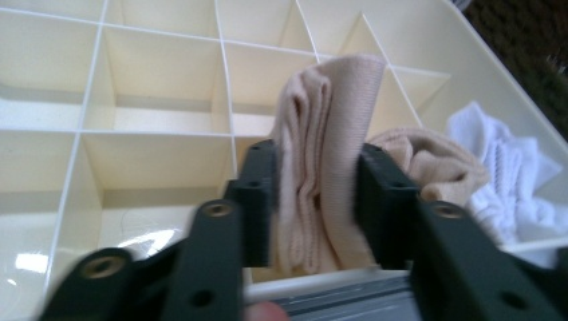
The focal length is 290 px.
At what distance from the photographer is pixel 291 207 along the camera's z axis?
9.8 cm

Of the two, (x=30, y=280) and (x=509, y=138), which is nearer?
(x=30, y=280)

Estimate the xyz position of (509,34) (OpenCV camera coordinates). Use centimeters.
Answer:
(19.5, -10.9, 24.9)

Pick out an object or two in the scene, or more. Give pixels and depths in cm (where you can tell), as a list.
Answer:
- folded beige cloth [322, 166]: 9.7 cm
- white cloth [494, 174]

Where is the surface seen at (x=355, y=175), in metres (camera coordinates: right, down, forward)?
(0.023, 0.005, 0.094)

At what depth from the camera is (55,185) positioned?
13.2 centimetres

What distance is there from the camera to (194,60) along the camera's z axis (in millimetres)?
164

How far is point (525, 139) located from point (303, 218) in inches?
5.77

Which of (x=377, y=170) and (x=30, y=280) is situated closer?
(x=377, y=170)

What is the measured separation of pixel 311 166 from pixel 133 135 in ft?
0.23

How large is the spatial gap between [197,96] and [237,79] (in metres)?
0.03

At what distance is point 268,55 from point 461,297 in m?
0.15

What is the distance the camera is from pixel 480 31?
10.67 inches

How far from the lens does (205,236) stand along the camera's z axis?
0.06m

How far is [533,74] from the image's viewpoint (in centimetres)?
23.5

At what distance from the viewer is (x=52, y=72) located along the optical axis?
0.15 meters

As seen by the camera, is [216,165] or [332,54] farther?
[332,54]

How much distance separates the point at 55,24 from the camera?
5.35 inches
